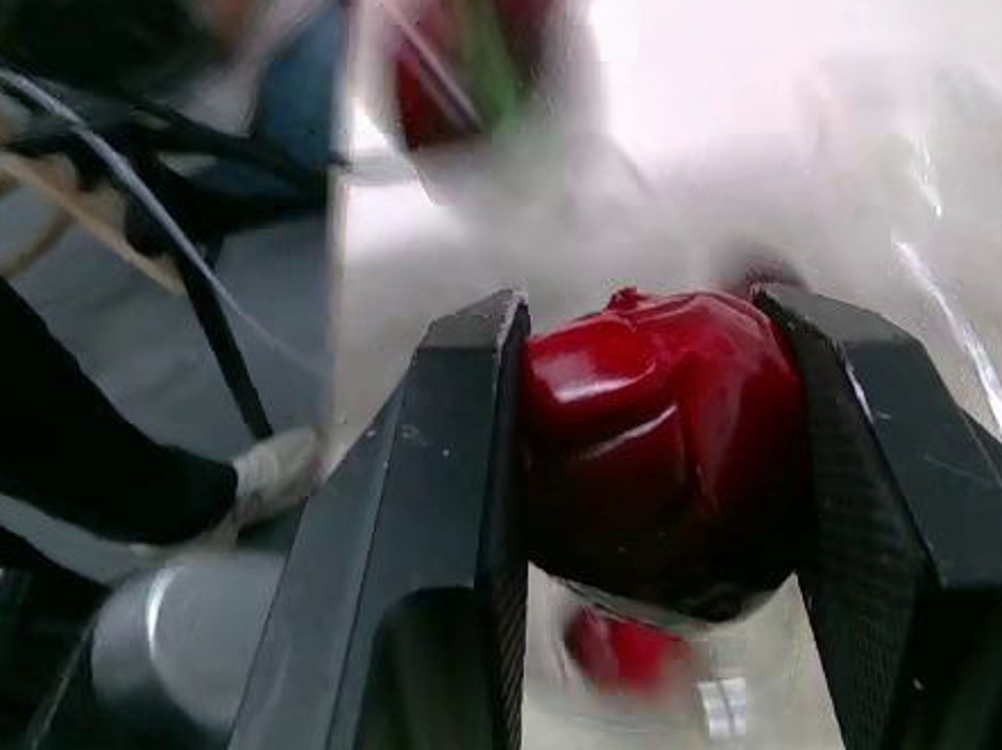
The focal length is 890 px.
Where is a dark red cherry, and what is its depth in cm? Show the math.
Position in the image: (656, 445)
Edges: (664, 297), (664, 612)
Span in pixels = 612 − 297 = 315 px
Real span ≈ 2.8 cm
Depth = focal length × real span ÷ span in pixels = 890 × 2.8 ÷ 315 = 7.9 cm
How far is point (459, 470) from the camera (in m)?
0.065
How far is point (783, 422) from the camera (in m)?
0.079
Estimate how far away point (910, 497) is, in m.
0.061
